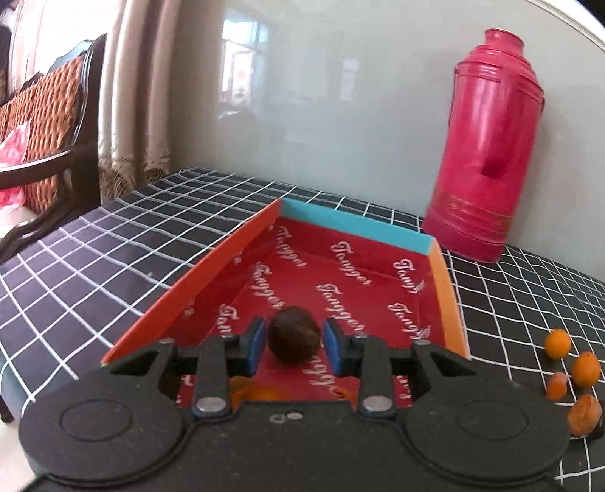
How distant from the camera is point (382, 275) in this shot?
0.926 feet

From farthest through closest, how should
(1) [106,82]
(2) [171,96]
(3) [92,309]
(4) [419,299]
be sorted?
(2) [171,96], (1) [106,82], (4) [419,299], (3) [92,309]

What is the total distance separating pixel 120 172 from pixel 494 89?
0.666 metres

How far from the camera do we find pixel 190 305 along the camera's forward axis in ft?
0.528

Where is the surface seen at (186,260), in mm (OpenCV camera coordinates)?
(-108, 3, 264)

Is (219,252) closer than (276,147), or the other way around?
(219,252)

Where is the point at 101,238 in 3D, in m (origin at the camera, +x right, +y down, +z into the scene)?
(-0.232, -0.021, 0.278)

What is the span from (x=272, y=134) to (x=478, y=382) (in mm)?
544

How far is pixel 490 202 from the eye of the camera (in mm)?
312

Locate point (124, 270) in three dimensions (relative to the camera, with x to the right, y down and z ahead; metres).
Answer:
(-0.167, 0.013, 0.237)

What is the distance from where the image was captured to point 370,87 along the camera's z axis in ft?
1.387

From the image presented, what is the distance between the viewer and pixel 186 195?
425mm

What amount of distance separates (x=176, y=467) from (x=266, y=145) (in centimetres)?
56.1

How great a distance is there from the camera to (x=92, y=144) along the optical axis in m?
0.513

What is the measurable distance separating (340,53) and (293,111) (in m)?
0.146

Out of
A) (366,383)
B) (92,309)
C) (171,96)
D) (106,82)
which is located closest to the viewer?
(366,383)

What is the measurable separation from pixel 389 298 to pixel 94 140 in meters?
0.730

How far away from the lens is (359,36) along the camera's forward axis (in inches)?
15.05

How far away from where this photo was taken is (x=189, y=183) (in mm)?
474

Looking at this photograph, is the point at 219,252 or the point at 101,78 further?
the point at 101,78

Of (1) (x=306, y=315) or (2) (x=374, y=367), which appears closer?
(2) (x=374, y=367)

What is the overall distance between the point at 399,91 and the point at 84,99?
2.392 ft

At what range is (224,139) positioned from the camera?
55.6 centimetres
